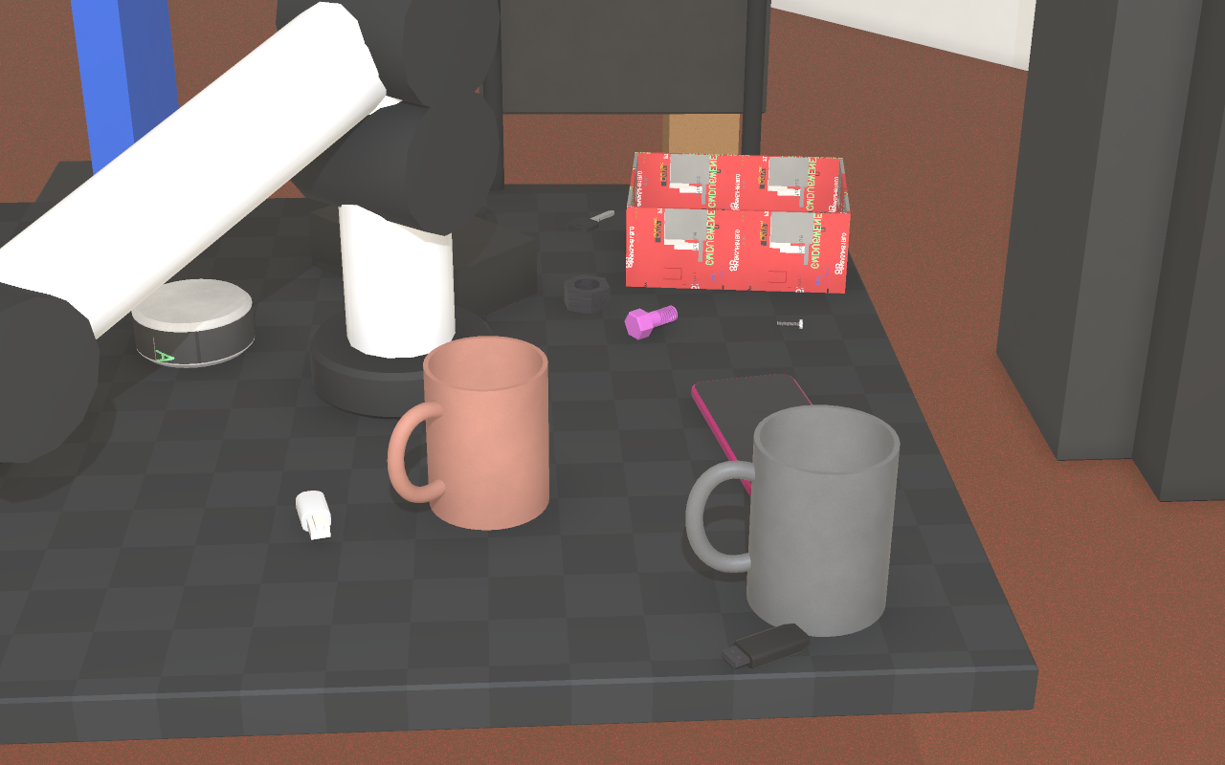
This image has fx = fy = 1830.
Q: I need to know: is the can at pixel (194, 323) over 3 m from the camera?
A: No
Q: Let me know whether the bin at pixel (737, 234) is farther from the camera than 3 m.
A: No
Q: How much is the distance from the bin at pixel (737, 234) to the mug at pixel (480, 433) (metres)? Digits only.
A: 0.40
Q: Between the mug at pixel (480, 433) and the bolt at pixel (647, 321), how much farther out is the latter (metres)? Digits only.
A: 0.26
Q: If you measured from the camera, how much farther would the surface at (859, 755) be than the surface at (904, 603) (metres)? Digits only.
A: 1.23
